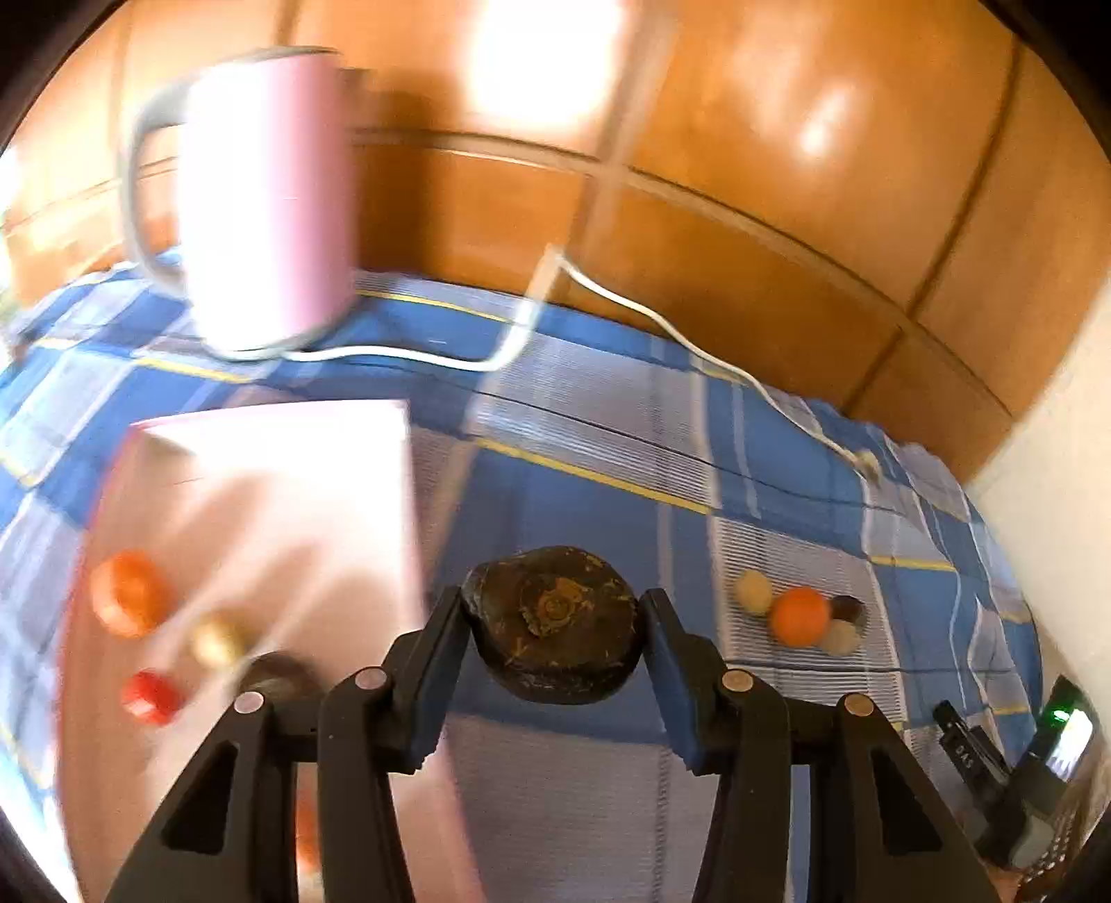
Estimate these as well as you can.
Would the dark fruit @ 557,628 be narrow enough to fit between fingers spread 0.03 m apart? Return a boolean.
False

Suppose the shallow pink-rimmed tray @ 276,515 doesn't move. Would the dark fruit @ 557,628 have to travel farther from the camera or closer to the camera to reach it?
farther

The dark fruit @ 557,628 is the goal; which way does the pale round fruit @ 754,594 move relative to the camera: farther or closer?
closer

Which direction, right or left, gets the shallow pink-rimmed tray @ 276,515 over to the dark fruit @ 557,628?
right

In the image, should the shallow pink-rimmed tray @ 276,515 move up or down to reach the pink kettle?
up

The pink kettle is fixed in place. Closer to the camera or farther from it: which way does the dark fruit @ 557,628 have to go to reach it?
farther

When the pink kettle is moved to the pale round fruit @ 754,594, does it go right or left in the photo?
right

